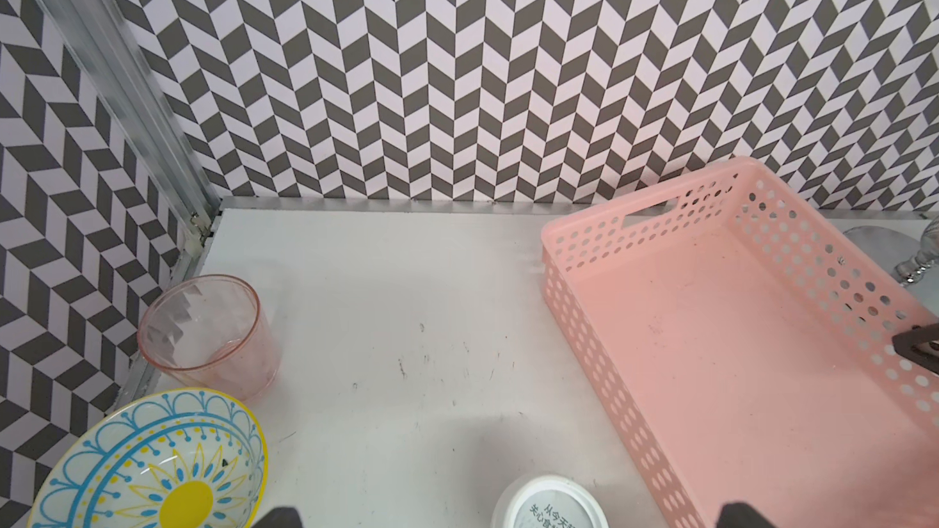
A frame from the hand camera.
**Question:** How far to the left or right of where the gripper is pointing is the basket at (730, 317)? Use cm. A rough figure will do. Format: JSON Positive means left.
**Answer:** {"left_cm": -25}

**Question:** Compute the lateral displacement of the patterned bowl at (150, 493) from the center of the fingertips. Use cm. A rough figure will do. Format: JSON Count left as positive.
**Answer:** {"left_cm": 22}

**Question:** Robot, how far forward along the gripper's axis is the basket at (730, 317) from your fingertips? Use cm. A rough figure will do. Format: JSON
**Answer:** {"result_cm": 30}

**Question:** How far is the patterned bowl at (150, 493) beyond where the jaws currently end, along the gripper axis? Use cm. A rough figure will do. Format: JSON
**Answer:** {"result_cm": 13}

